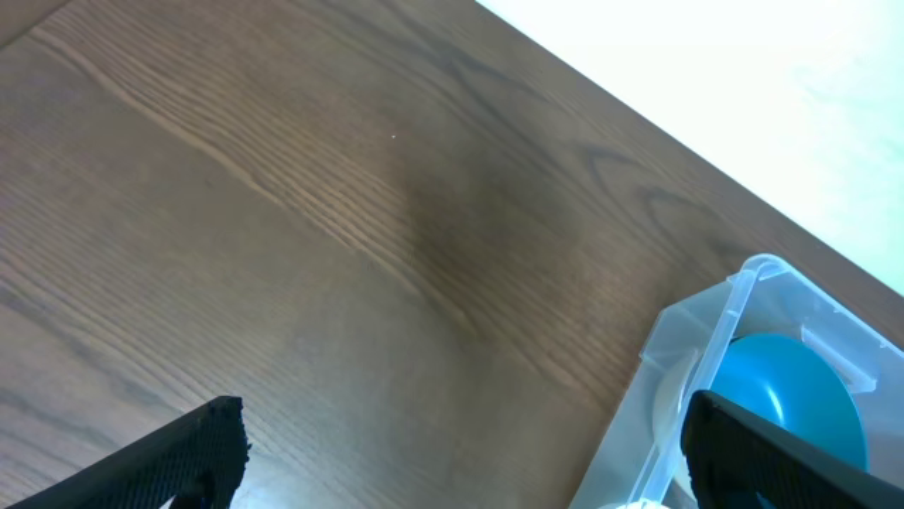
the container seen at x=767, y=301 horizontal offset from tool tip (cm): right: 28.3
